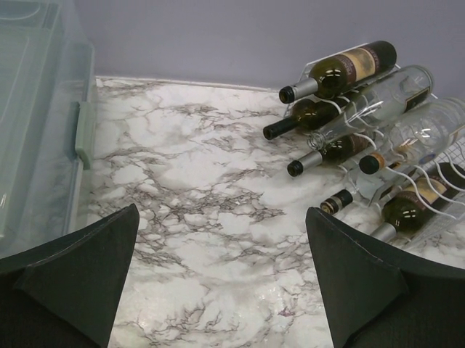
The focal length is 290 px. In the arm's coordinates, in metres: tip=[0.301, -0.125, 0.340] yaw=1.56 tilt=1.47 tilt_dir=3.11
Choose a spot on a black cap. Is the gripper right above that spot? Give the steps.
Black cap: at (286, 93)
Going straight down, the gripper lands at: (185, 311)
Offset right in the picture ≈ 0.126 m
Offset up in the picture ≈ 0.311 m
Picture right, in the arm's axes = (cos(yaw), sin(yaw)) = (cos(1.56), sin(1.56)) = (0.011, 1.000)
Picture up, in the arm's axes = (-sin(yaw), cos(yaw)) = (-1.000, 0.011)
Move = offset right × picture right + offset up × picture up = 0.126 × (0.011, 1.000) + 0.311 × (-1.000, 0.011) = (-0.310, 0.129) m
New position = tip + move = (0.301, -0.125) + (-0.310, 0.129) = (-0.009, 0.004) m
Length of the move = √((-0.310)² + 0.129²) = 0.336 m
Lined up (within 0.02 m)? 0.336 ≥ 0.02, so no
